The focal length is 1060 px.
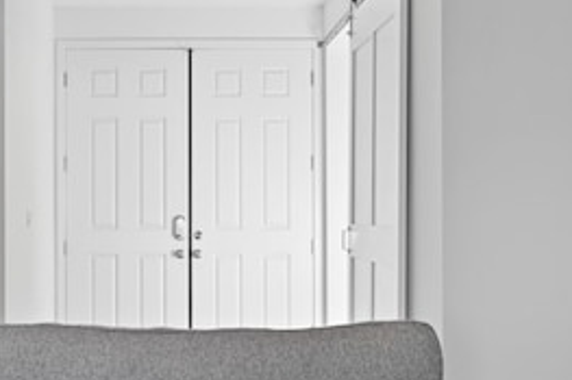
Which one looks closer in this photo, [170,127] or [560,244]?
[560,244]

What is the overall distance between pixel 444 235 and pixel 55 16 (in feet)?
13.8

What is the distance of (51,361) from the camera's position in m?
2.52

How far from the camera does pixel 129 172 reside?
7.51m

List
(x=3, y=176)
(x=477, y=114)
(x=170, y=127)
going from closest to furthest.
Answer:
(x=477, y=114)
(x=3, y=176)
(x=170, y=127)

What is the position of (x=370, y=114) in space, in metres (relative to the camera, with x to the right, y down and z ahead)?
(0.44, -0.40, 5.71)

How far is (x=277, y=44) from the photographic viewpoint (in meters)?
7.65

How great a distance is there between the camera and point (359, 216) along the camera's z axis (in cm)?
606

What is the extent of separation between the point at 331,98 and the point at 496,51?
314cm

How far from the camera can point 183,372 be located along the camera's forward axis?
8.39 ft

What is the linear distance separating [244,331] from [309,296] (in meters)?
4.88

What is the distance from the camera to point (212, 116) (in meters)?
7.59

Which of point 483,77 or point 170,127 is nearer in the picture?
point 483,77

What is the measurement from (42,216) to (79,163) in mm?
666

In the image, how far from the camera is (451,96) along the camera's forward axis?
420 centimetres

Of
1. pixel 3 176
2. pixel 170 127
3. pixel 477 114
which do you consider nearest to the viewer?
pixel 477 114

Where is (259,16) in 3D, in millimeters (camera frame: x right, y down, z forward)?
(-192, -1239, 7635)

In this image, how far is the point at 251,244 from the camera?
758 centimetres

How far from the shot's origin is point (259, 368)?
258 centimetres

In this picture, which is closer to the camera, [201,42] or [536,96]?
[536,96]

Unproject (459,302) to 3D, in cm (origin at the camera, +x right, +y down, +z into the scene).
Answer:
(67, 44, 418)

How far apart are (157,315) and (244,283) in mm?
661

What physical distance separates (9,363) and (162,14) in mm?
5311
